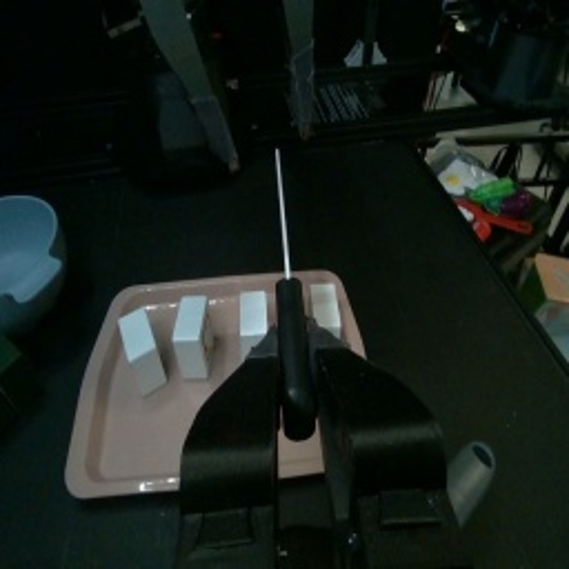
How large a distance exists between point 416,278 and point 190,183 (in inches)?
10.67

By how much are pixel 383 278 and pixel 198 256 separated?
18.2cm

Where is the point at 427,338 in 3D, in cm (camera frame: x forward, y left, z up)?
(29.5, -12.1, -3.3)

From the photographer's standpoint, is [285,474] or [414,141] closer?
[285,474]

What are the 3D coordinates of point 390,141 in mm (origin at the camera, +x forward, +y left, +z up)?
(461, -139, 146)

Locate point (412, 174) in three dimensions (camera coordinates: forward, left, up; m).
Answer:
(0.424, -0.155, 0.104)

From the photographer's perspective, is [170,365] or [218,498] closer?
[218,498]

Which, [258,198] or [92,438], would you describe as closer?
[92,438]

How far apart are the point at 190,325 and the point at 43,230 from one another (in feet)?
0.61

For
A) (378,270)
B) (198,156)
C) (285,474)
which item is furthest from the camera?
(198,156)

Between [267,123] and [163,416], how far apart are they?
32.5 cm

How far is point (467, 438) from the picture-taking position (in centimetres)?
24.8

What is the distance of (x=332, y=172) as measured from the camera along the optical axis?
42.8cm

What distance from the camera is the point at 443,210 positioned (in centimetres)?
38.8

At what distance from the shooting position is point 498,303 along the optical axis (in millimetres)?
315

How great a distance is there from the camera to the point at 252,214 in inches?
15.22

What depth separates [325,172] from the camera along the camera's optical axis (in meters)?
0.43

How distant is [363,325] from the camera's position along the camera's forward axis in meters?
0.30

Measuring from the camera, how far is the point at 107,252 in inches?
14.05

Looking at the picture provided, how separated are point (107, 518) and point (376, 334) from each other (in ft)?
0.73

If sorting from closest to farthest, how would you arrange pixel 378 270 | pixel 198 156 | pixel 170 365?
pixel 170 365 < pixel 378 270 < pixel 198 156

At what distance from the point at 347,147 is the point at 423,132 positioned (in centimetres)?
10.1

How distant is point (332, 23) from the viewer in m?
0.54
